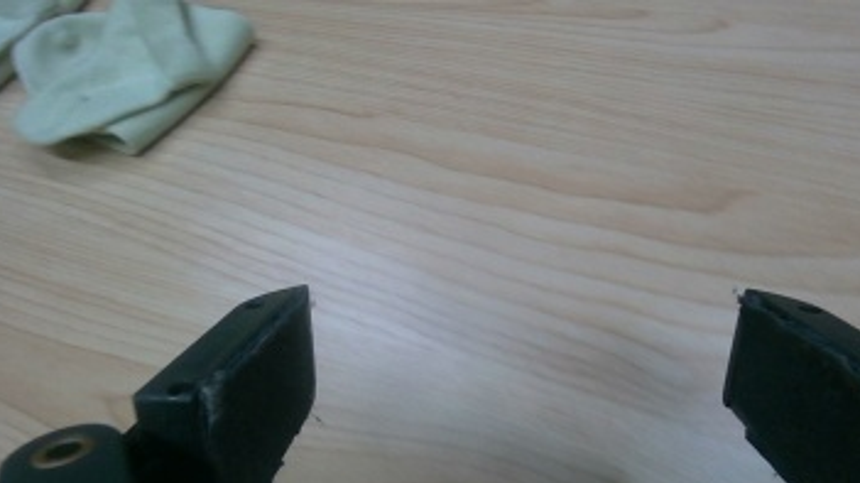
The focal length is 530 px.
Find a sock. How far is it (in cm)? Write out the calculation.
Pixel: (133, 74)
Edge pixels: (18, 77), (229, 77)
Size in pixels = 229 - 18 = 211 px
Actual size ~ 8.5 cm
Distance = focal length * actual size / size in pixels = 530 * 8.5 / 211 = 21.4 cm
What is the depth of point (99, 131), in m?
0.194
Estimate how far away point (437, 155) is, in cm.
19.0
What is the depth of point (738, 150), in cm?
18.2
